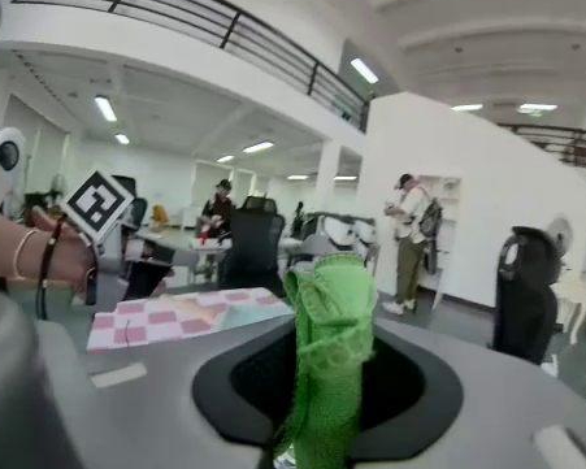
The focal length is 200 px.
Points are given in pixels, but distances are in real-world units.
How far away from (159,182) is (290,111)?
4.722 meters

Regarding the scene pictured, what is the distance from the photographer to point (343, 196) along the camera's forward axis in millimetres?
6372

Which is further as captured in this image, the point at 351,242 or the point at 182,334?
the point at 351,242

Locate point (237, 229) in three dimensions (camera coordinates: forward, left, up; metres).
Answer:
(1.829, 0.518, 0.045)

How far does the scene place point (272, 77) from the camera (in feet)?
7.407

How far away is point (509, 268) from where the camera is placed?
39.9cm

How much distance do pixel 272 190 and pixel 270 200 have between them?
4.891m

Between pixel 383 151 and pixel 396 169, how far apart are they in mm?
499

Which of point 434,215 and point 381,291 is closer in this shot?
point 434,215

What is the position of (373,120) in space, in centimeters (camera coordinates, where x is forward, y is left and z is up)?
(339.1, -158.2, 236.6)

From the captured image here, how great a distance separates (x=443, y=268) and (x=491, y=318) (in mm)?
1028

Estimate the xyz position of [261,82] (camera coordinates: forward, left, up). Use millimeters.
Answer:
(2215, 496, 1995)

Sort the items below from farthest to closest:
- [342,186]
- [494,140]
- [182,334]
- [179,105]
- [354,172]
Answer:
[342,186]
[354,172]
[179,105]
[494,140]
[182,334]

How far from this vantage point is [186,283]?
8.326ft

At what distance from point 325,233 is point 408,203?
45.47 inches

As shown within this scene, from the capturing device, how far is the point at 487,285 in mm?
1911

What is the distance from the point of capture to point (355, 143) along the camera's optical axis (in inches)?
136.65

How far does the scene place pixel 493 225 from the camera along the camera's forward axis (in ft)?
6.017

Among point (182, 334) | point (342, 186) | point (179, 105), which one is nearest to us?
point (182, 334)

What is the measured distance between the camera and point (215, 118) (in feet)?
11.162

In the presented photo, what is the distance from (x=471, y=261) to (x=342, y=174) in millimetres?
4795

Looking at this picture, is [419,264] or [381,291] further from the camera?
[381,291]

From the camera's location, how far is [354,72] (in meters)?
4.620
